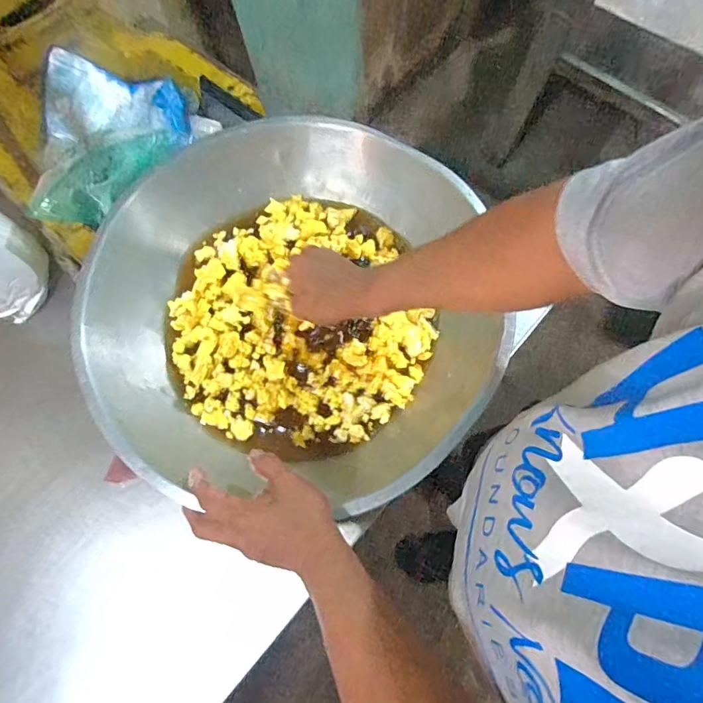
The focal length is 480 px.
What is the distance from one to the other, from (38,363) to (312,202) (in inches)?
16.79

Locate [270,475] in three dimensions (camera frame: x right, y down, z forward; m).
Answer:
(-0.075, 0.114, 0.442)

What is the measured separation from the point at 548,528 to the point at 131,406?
0.426 metres

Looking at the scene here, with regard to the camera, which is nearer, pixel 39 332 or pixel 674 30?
pixel 39 332

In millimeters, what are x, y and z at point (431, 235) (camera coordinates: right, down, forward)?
(103, -148, 616)

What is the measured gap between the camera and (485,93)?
1.587 meters

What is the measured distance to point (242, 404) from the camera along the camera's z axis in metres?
0.574

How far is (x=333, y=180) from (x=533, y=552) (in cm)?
51.6

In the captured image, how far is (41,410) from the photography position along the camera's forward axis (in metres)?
0.624

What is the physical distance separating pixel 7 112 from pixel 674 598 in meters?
0.912

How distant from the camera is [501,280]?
0.424 m

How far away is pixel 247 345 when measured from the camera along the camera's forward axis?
591mm

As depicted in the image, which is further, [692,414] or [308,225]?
[308,225]

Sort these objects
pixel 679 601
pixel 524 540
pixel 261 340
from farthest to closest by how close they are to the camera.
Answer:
1. pixel 261 340
2. pixel 524 540
3. pixel 679 601

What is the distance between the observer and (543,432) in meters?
0.353

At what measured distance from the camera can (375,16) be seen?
142.8 cm

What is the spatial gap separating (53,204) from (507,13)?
137.7 cm

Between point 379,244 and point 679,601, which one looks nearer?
point 679,601

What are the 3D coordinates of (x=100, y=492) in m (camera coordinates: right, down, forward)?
(-0.305, 0.171, 0.584)

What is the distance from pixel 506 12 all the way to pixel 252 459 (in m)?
1.513

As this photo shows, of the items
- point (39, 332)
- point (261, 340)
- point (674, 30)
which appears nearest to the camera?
point (261, 340)

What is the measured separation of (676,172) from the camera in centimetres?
28.8

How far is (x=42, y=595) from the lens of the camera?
1.804ft
